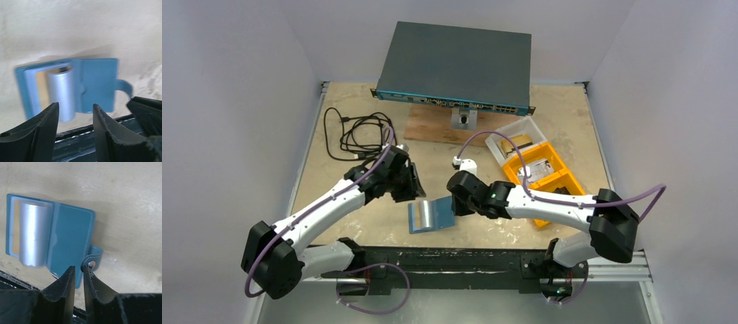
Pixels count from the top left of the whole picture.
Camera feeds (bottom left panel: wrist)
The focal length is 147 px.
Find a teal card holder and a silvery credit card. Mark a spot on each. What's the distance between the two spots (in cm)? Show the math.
Teal card holder: at (70, 236), depth ~ 20.2 cm
Silvery credit card: at (32, 238), depth ~ 21.1 cm
Difference across the image ~ 5.4 cm
Depth difference = 21.1 - 20.2 = 0.9 cm
Straight-line distance = sqrt(difference across the image**2 + depth difference**2) = sqrt(5.4**2 + 0.9**2) = 5.5 cm
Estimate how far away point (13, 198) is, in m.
0.224
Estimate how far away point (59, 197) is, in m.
0.213
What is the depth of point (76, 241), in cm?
19.9
